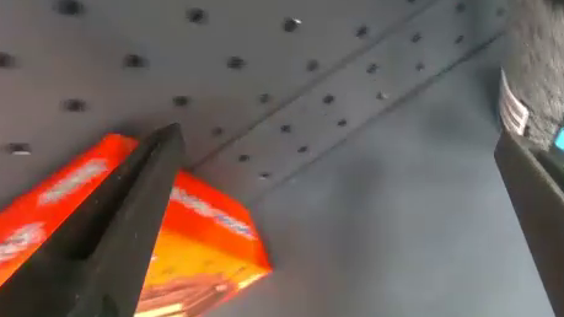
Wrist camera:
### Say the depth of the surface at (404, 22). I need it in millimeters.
175 mm

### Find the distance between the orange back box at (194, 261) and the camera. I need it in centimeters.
16.4 cm

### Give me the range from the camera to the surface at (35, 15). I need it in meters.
0.115 m

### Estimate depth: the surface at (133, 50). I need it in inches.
5.3 in

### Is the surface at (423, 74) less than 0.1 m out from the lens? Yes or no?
no

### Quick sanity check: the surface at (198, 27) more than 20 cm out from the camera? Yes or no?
no

